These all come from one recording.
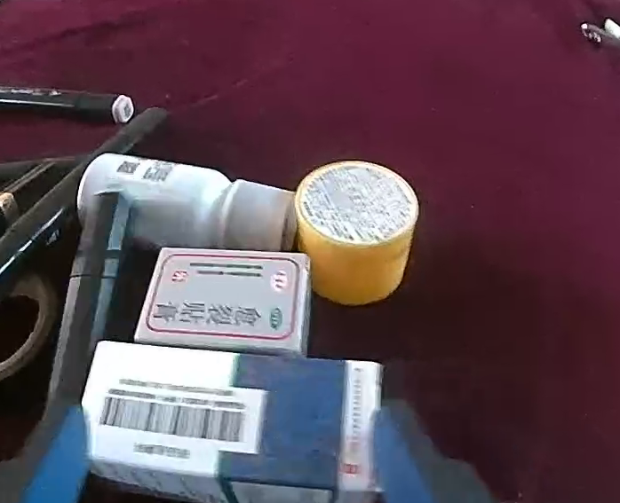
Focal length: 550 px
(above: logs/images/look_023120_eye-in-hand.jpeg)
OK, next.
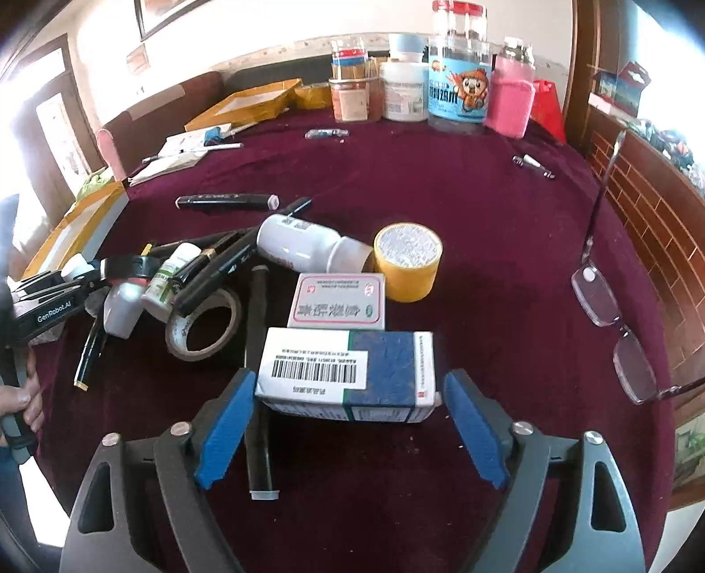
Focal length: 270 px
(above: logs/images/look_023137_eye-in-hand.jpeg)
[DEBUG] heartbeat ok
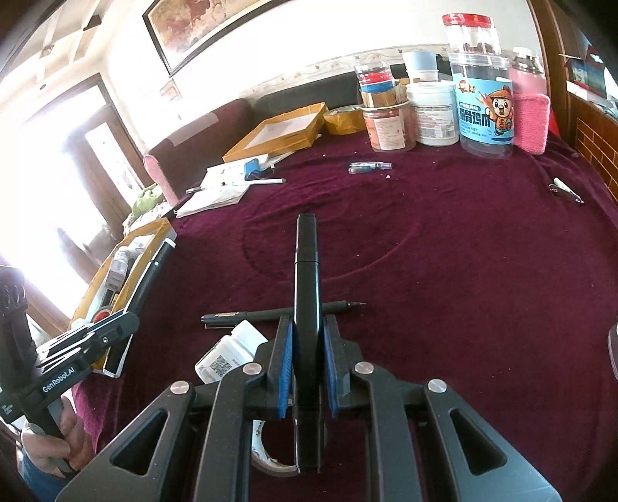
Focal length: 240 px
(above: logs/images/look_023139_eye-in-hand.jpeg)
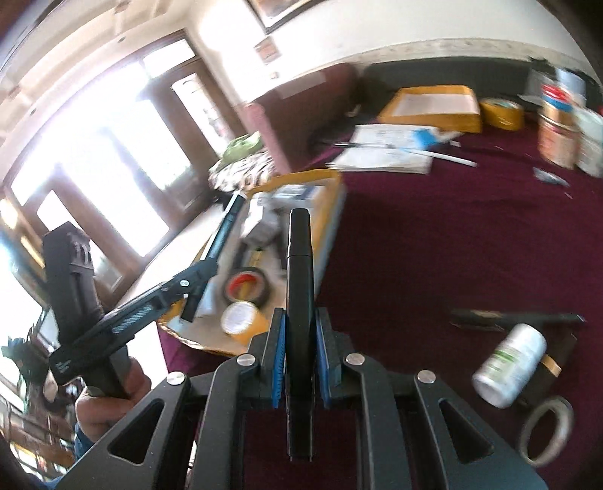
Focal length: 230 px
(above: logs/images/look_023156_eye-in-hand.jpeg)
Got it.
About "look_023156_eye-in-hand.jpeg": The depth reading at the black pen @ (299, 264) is 129 mm.
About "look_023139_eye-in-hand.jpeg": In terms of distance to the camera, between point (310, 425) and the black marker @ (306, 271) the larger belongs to the black marker @ (306, 271).
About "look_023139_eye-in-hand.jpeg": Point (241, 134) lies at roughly 1594 mm from the camera.
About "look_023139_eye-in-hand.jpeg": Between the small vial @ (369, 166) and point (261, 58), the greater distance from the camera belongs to point (261, 58).
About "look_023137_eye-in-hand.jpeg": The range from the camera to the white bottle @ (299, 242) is 169 mm.
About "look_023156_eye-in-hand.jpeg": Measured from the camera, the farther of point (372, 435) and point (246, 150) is point (246, 150).
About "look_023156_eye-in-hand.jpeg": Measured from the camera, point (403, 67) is 1034 mm away.
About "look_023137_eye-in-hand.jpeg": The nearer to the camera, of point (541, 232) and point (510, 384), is point (510, 384).
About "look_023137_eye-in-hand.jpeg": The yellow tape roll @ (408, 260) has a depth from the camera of 148 mm.
